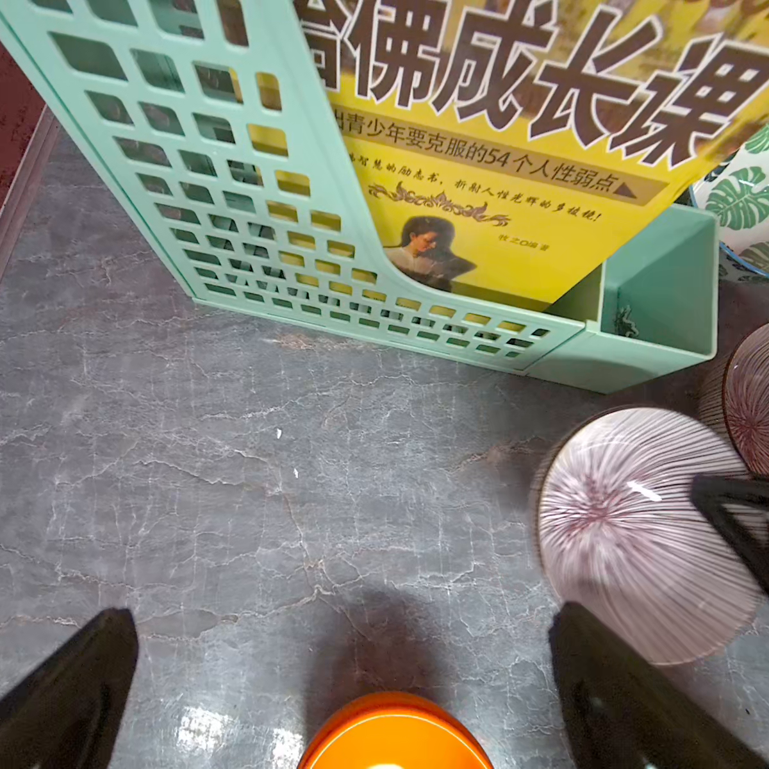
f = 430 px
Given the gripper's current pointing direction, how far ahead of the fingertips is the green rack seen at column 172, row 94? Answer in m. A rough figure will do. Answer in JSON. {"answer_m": 0.11}
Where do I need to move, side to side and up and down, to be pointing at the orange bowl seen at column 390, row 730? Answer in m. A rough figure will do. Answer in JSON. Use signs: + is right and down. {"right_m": 0.03, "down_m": 0.16}
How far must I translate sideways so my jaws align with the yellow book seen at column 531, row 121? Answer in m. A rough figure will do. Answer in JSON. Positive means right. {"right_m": 0.06}
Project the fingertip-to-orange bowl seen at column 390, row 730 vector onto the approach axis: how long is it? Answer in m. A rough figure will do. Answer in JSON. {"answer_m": 0.06}
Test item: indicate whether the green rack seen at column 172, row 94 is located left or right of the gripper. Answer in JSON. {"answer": "left"}
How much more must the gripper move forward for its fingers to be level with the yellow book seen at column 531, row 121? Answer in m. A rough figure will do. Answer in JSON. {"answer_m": 0.10}
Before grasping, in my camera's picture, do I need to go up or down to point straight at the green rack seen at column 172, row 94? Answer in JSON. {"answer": "up"}
